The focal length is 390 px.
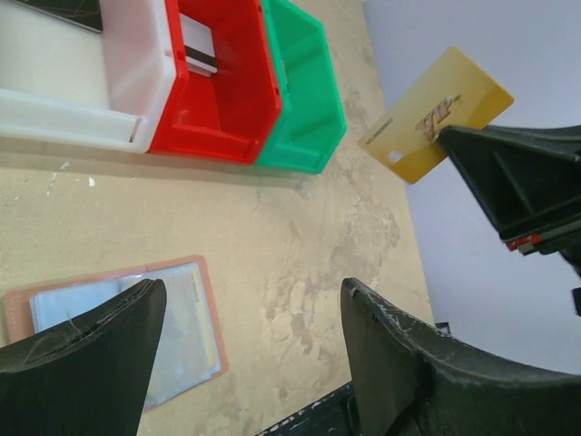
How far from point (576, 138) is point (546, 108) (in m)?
0.485

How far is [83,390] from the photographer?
0.262 feet

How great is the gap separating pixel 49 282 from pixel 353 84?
1.989ft

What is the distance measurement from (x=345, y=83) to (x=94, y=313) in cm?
65.5

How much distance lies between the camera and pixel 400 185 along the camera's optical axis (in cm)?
76.2

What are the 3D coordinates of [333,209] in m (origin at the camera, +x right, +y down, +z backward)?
(0.059, -0.012, -0.548)

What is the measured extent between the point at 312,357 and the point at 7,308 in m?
0.307

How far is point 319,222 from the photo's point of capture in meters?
0.513

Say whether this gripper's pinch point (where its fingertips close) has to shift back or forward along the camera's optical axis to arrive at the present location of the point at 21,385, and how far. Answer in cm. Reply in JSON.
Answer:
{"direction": "back", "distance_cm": 8.8}

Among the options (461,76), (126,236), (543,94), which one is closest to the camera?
(461,76)

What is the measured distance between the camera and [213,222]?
1.223 ft

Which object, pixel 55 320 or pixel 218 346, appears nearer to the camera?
pixel 55 320

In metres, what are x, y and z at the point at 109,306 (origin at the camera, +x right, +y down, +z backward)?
(-0.050, 0.024, -0.105)

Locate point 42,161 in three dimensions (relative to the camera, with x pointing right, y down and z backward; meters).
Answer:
(-0.174, -0.040, -0.264)

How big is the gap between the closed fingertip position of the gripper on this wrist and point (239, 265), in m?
0.241

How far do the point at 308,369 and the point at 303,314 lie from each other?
0.059m

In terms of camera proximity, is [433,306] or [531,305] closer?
[531,305]

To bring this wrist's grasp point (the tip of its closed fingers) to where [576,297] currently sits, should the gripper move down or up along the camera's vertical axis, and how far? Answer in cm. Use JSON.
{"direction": "down", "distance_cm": 3.7}

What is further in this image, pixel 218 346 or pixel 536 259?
pixel 536 259

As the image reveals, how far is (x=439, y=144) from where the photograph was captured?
262 mm

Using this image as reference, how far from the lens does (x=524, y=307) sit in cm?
67.2

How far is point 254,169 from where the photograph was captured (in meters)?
0.438

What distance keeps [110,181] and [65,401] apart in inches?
10.04

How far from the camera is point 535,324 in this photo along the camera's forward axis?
662mm

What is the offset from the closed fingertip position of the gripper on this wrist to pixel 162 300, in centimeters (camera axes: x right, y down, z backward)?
(-3.2, 0.4, 0.7)

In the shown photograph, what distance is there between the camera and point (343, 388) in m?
0.465

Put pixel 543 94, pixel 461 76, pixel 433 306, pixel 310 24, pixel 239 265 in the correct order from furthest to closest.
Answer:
pixel 433 306 > pixel 543 94 > pixel 310 24 > pixel 239 265 > pixel 461 76
